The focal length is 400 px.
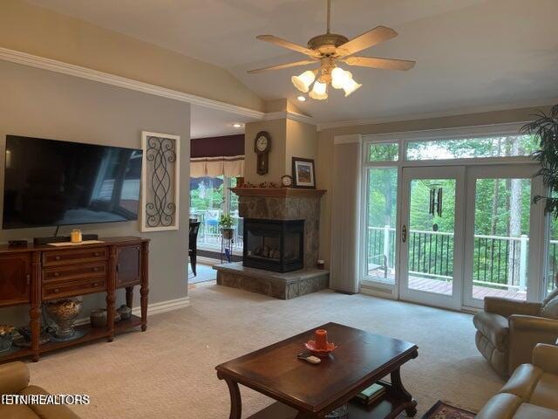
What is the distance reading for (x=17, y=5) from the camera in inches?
144

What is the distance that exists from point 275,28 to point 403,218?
3.07 meters

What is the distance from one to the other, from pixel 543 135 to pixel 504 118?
96 centimetres

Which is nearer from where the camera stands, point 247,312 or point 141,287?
point 141,287

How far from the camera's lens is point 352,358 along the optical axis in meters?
2.41

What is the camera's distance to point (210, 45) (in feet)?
15.6

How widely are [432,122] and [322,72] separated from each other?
10.1 ft

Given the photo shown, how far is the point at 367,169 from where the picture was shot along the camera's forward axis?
6.02 m

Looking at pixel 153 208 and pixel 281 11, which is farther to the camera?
pixel 153 208

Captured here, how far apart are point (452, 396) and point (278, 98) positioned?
15.0 feet

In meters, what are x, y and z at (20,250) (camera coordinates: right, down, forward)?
(-2.07, 0.32, 3.18)

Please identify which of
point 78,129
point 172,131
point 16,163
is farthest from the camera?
point 172,131

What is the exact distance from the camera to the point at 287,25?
4102 millimetres

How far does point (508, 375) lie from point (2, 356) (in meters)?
4.04

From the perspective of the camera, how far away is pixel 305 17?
3.94 m

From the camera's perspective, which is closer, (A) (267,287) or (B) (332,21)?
(B) (332,21)

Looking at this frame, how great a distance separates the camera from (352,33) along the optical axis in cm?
411

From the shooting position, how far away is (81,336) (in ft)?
12.1

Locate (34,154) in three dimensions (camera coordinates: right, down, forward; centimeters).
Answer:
(-212, -48, 343)

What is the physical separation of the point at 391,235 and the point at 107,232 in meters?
3.84

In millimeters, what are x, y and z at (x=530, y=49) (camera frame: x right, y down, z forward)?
(2458, -1563, 3875)

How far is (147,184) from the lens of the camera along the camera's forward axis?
4645 millimetres

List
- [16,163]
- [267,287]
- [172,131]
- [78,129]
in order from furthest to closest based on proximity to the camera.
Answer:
[267,287]
[172,131]
[78,129]
[16,163]
